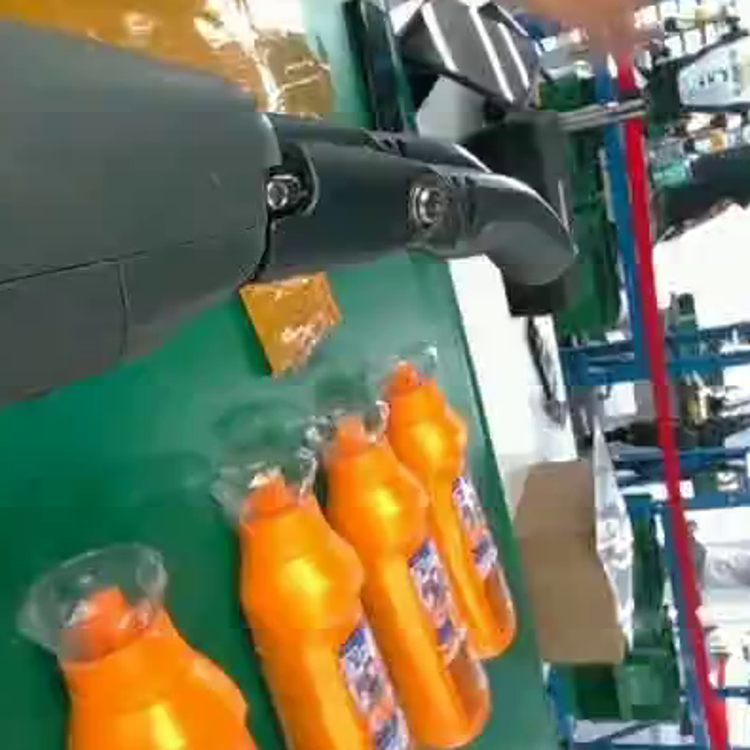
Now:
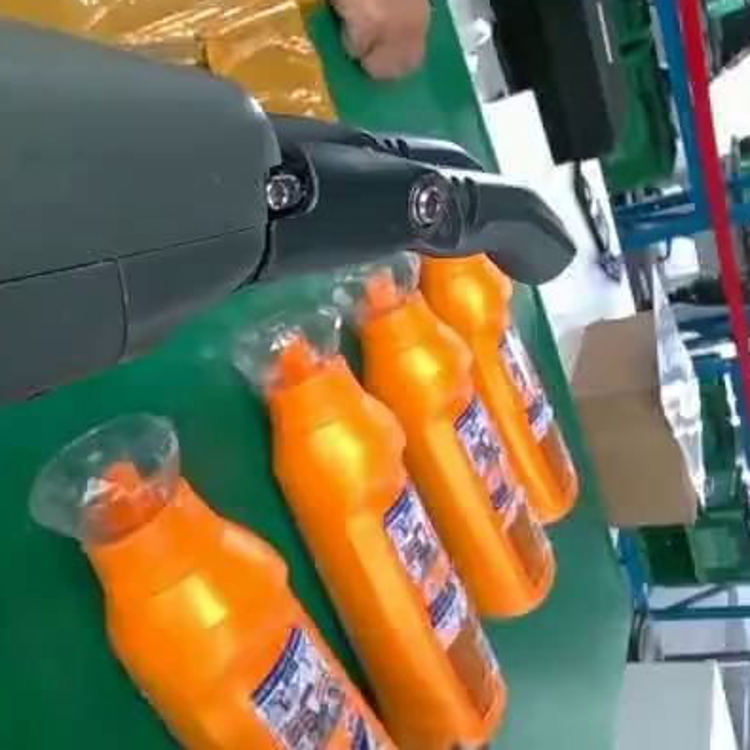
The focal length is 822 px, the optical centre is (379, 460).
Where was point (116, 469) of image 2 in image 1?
[104, 594]
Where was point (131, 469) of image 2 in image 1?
[118, 595]
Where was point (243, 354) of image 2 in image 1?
[224, 487]
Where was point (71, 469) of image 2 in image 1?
[62, 589]
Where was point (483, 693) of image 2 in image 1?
out of view
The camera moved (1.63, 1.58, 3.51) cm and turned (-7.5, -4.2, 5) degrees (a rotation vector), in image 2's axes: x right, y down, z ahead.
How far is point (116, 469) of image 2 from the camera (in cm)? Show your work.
Same point in image 1: (104, 594)
Lens distortion: small
With the camera's turn undone = (104, 594) rotated by (7.5, 4.2, -5) degrees = (180, 504)
Shift in x = 180 - 116 = 64 px
Pixels from centre = 180 - 379 = -199 px
Depth = (focal length · move right - pixels from centre · move ahead) / shift = (822 · 1.63 - (-199) · 3.51) / 64 = (1339.86 - (-698.49)) / 64 = 2038.35 / 64 = 31.8 cm
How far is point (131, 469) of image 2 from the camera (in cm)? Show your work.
Same point in image 1: (118, 595)
Lens distortion: small
With the camera's turn undone = (118, 595) rotated by (7.5, 4.2, -5) degrees = (194, 504)
Shift in x = 194 - 131 = 63 px
Pixels from centre = 194 - 379 = -185 px
Depth = (focal length · move right - pixels from centre · move ahead) / shift = (822 · 1.63 - (-185) · 3.51) / 63 = (1339.86 - (-649.35)) / 63 = 1989.21 / 63 = 31.6 cm
